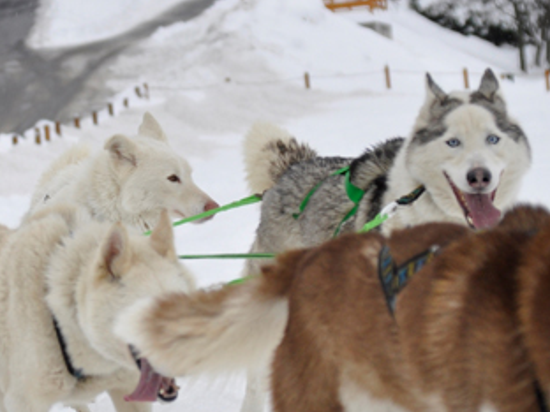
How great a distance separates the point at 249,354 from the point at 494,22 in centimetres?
3558

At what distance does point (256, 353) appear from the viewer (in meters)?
2.86

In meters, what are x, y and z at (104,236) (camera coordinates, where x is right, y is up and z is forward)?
(-0.58, -0.11, 3.65)

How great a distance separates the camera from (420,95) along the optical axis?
23841 mm

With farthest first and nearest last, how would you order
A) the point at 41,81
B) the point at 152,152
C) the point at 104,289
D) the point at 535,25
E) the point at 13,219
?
1. the point at 535,25
2. the point at 41,81
3. the point at 13,219
4. the point at 152,152
5. the point at 104,289

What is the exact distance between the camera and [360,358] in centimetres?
256

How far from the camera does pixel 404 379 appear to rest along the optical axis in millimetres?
2445

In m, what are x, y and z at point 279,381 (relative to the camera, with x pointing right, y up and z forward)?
(0.01, -0.45, 2.71)

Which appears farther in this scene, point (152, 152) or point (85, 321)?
point (152, 152)

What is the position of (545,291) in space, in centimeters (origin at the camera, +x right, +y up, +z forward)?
(54, -17, 213)

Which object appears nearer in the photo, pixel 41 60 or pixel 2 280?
pixel 2 280

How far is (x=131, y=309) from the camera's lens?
292 cm

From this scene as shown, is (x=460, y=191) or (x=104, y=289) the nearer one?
(x=104, y=289)

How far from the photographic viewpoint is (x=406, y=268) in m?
2.51

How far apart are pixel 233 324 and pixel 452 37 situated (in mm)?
35171

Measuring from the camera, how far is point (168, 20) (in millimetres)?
32407

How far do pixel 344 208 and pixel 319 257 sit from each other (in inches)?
97.0

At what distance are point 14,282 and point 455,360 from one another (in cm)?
211

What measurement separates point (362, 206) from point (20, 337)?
1913 millimetres

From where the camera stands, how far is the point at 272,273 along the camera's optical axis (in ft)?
9.42

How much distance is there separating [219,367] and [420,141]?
7.38 ft

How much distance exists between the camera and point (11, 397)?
382 centimetres

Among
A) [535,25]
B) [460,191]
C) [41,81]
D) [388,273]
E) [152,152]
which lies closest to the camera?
[388,273]
